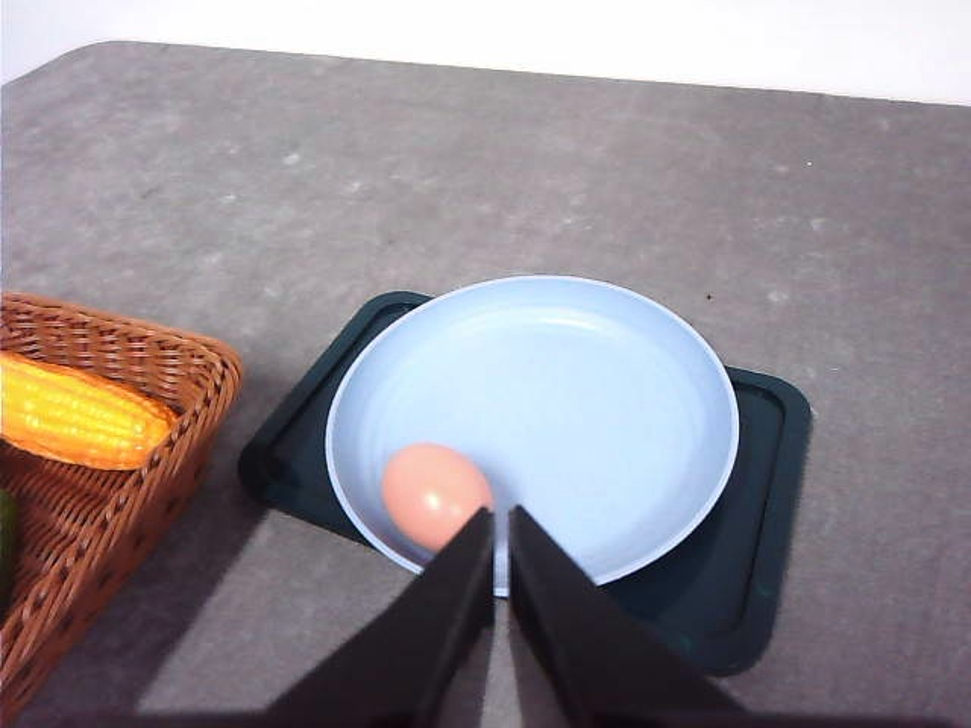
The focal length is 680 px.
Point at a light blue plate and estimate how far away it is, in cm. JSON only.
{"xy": [584, 398], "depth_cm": 36.5}
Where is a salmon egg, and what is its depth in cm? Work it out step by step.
Position in the image: (433, 489)
Edge pixels: (393, 520), (470, 459)
Apparent size = √((470 - 393)² + (520 - 459)²) = 98 px
Actual size ≈ 4.2 cm
Distance from the camera = focal length × actual size / apparent size = 680 × 4.2 / 98 = 29.1 cm
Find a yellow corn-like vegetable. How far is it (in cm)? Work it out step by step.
Position in the image: (69, 416)
Edge pixels: (68, 461), (91, 373)
Apparent size = √((91 - 68)² + (461 - 373)²) = 91 px
Actual size ≈ 4.4 cm
Distance from the camera = focal length × actual size / apparent size = 680 × 4.4 / 91 = 32.9 cm
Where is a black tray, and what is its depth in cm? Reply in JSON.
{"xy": [706, 598], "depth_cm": 29.0}
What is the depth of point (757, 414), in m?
0.35
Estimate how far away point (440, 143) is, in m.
0.59
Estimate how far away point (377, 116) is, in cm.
63.6
